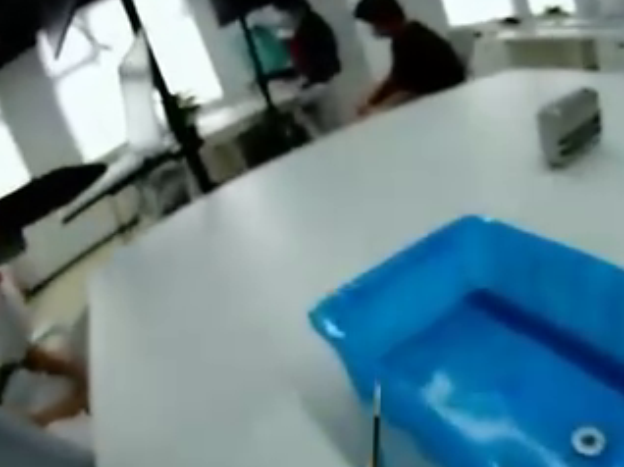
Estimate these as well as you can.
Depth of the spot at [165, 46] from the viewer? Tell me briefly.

About 372.0 cm.

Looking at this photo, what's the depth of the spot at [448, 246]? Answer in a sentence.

It's 23.9 cm away.

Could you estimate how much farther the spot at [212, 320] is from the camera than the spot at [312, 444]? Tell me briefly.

by 15.3 cm

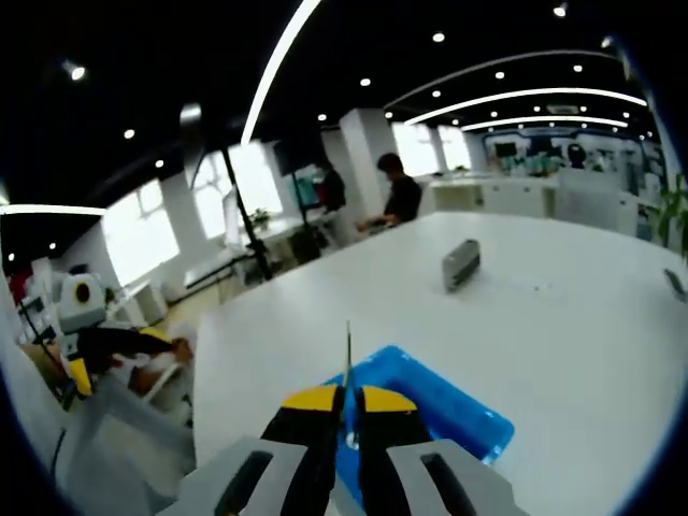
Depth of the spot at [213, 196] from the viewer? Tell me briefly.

About 338.4 cm.

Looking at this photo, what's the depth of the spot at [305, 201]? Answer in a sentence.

It's 178.0 cm away.

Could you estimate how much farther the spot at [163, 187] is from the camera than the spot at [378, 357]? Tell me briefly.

by 263.1 cm

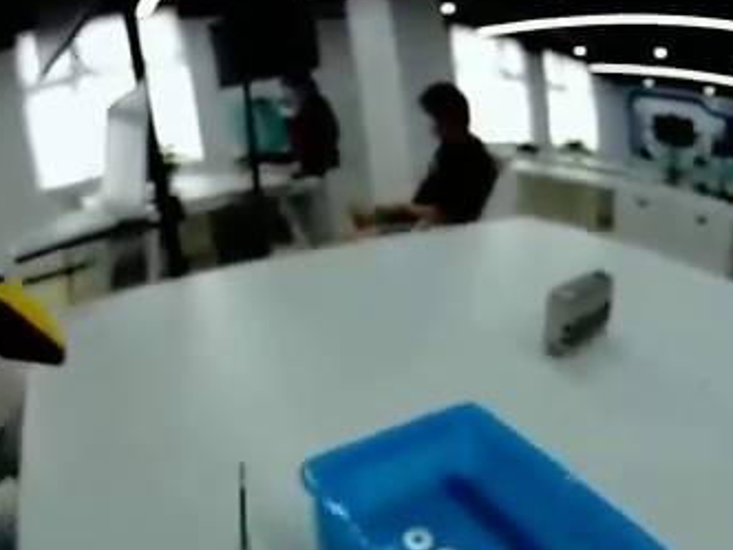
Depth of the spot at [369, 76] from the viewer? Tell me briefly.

About 408.9 cm.

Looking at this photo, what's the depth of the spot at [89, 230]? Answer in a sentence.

It's 70.1 cm away.

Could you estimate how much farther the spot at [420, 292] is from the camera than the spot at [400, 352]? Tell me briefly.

by 16.9 cm

